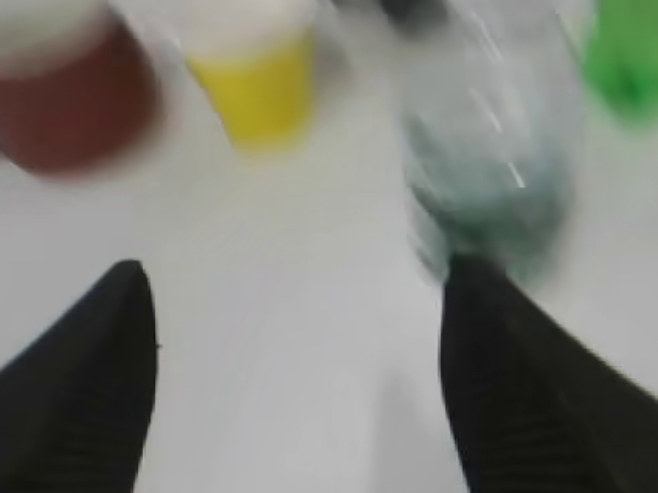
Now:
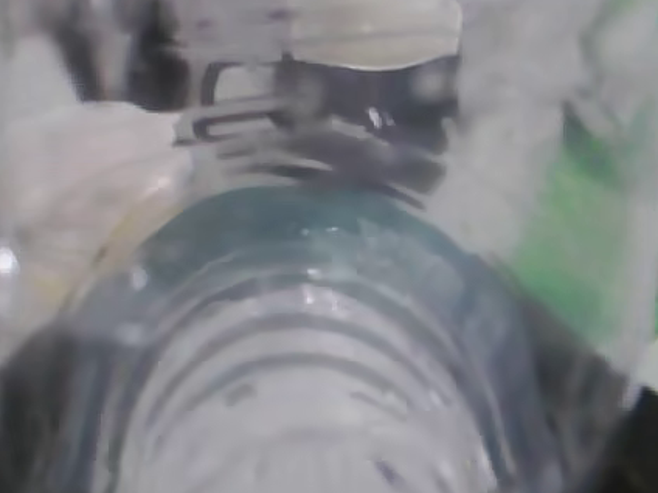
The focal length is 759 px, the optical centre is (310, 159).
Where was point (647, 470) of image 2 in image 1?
on the gripper
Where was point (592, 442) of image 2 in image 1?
on the gripper
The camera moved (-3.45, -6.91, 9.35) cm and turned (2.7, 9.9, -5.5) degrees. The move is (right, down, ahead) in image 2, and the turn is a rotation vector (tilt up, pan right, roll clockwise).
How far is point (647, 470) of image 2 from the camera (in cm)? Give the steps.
Match in image 1: it moves with the camera, so can't triangulate
Depth by eye ≈ 6.6 cm
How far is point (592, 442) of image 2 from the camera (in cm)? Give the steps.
Match in image 1: it moves with the camera, so can't triangulate
Depth by eye ≈ 7.3 cm
